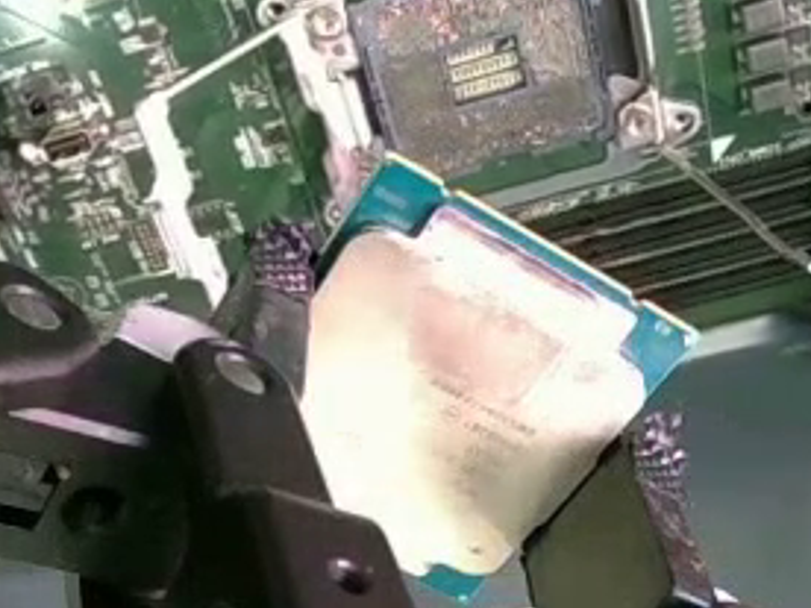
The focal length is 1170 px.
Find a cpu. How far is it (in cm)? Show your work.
Pixel: (495, 409)
Endpoints: (314, 296), (585, 472)
Span in the image = sqrt((585 - 314)^2 + (472 - 296)^2) = 323 px
Actual span ≈ 4.2 cm
Depth = focal length * actual span / span in the image = 1170 * 4.2 / 323 = 15.2 cm
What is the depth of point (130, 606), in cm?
11.0
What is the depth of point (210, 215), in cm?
32.4
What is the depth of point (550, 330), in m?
0.138
